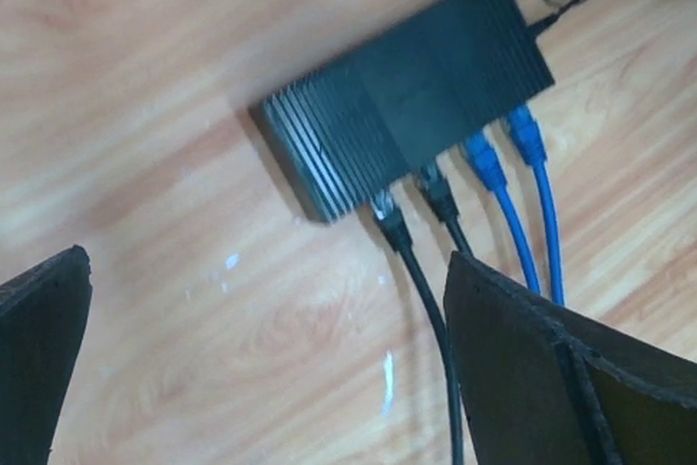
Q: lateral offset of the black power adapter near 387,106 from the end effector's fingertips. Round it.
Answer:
Probably 2 in to the right.
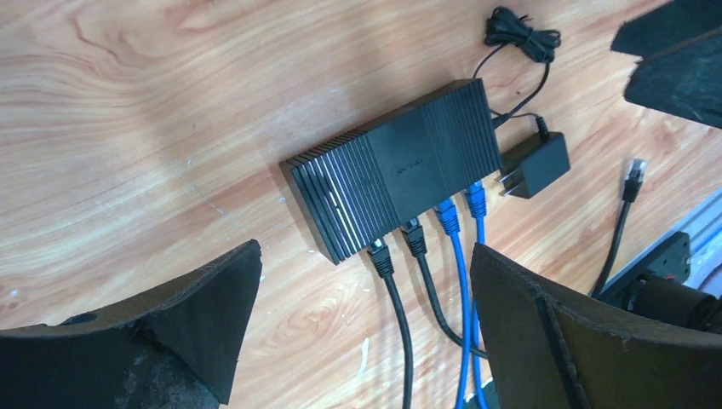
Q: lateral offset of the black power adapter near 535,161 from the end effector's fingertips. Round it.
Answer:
Probably 5 in to the right.
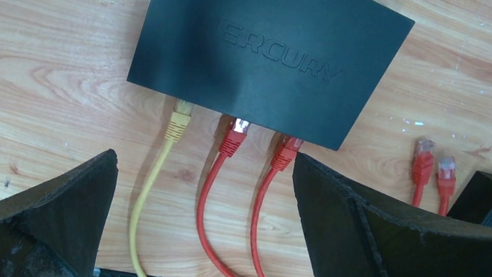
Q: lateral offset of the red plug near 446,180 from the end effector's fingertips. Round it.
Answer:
Probably 8 in to the right.
